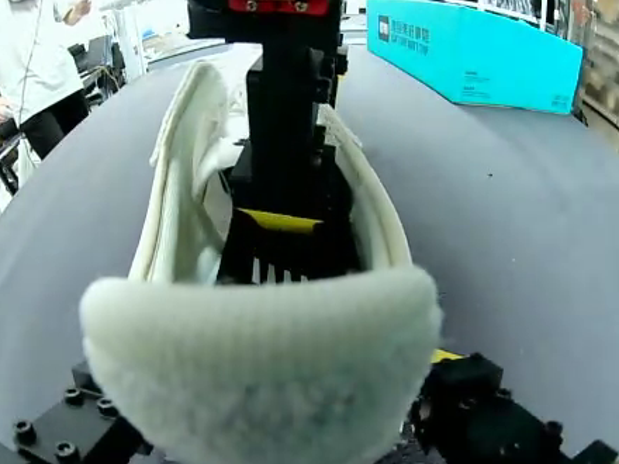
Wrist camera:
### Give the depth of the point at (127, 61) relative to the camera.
1.482 m

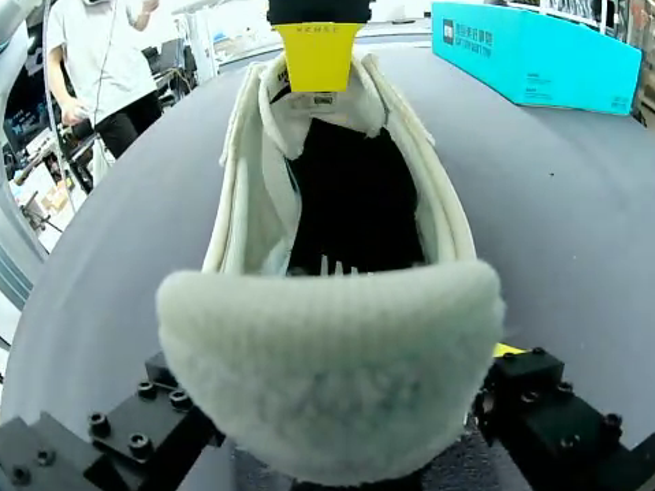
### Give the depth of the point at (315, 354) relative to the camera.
0.049 m

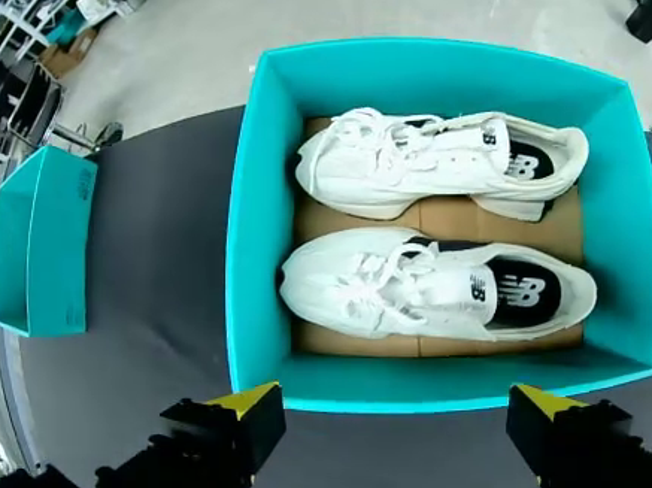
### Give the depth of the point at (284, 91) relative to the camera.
0.301 m

